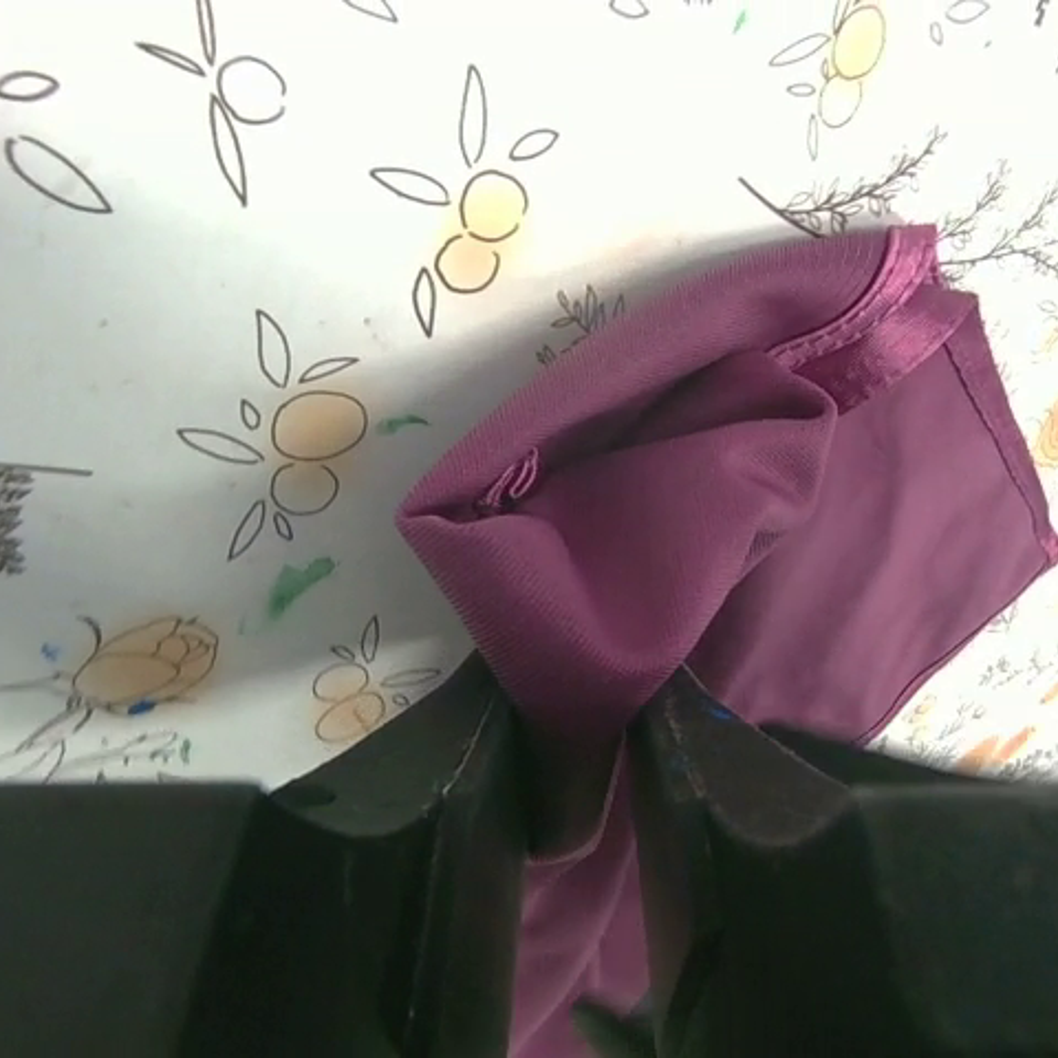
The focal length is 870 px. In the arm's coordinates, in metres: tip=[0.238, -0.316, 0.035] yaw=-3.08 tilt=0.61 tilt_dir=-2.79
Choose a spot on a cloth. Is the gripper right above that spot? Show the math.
Cloth: at (768, 486)
Spot straight below the gripper: (533, 589)
Error right in the image ~ 0.027 m
Error up in the image ~ 0.030 m
Image right, in the arm's axes = (cos(yaw), sin(yaw)) = (cos(-3.08), sin(-3.08)) = (-0.998, -0.062)
Image up, in the arm's axes = (-sin(yaw), cos(yaw)) = (0.062, -0.998)
Move = error right * image right + error up * image up = 0.027 * (-0.998, -0.062) + 0.030 * (0.062, -0.998) = (-0.025, -0.032) m
New position = tip + move = (0.238, -0.316) + (-0.025, -0.032) = (0.213, -0.348) m
Length of the move = sqrt((-0.025)**2 + (-0.032)**2) = 0.041 m
Lined up (within 0.02 m)? 0.041 >= 0.02, so no
